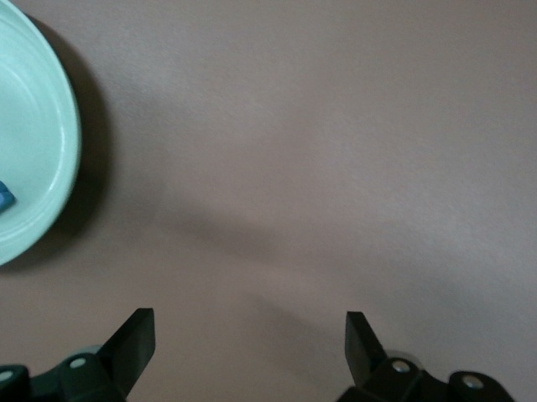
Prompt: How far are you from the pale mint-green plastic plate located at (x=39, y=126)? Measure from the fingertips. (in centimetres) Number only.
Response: 20.5

